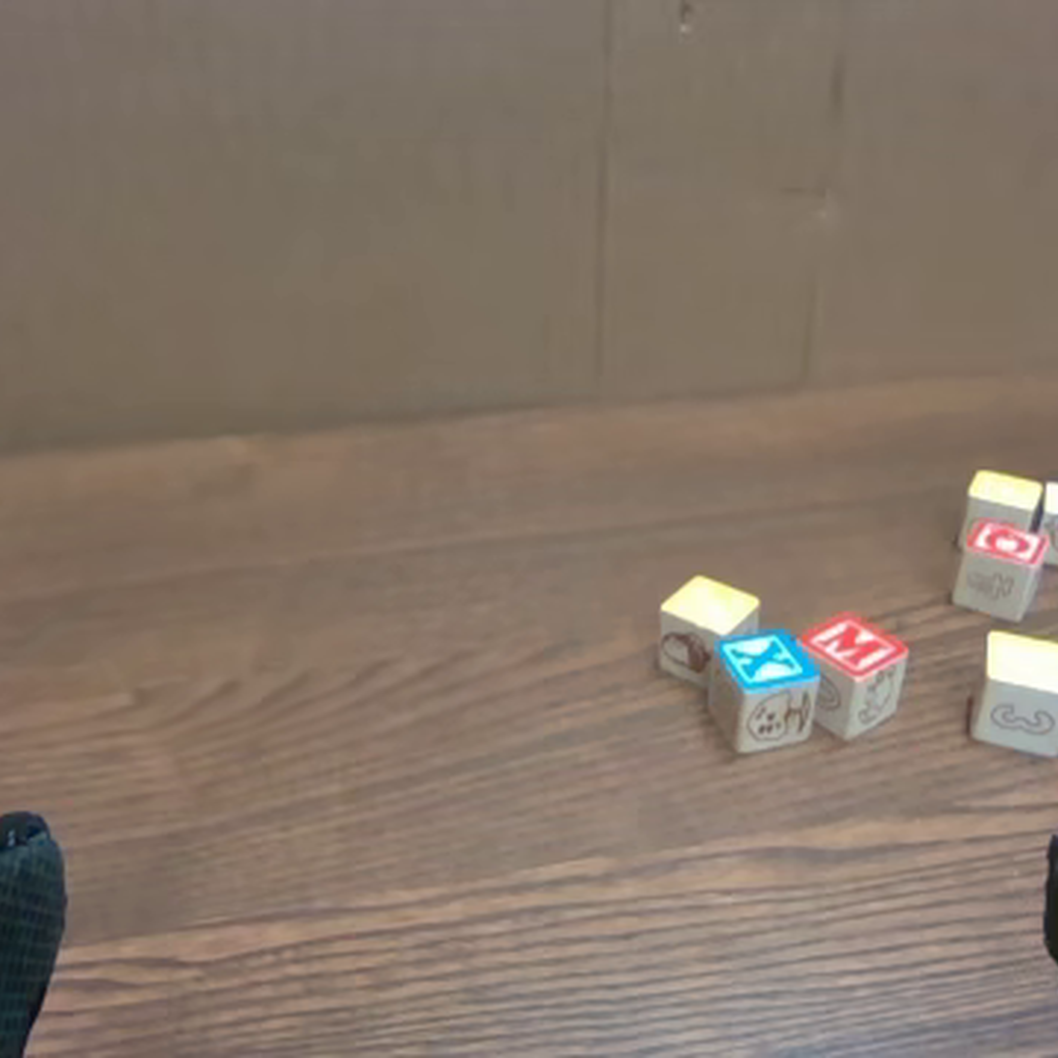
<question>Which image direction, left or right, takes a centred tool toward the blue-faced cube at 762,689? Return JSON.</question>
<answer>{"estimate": "right"}</answer>
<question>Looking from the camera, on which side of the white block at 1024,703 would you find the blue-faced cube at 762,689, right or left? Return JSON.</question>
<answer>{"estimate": "left"}</answer>
